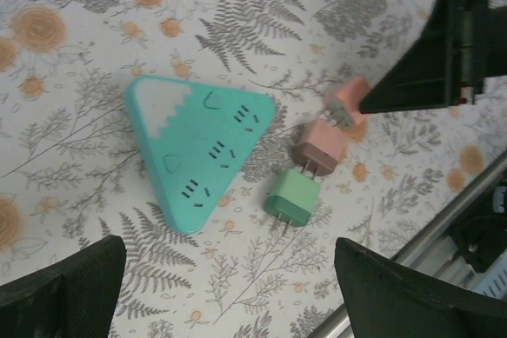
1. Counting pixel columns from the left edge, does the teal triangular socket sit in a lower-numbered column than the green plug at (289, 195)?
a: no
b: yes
b: yes
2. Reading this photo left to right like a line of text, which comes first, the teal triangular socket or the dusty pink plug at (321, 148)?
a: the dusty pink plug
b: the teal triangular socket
b: the teal triangular socket
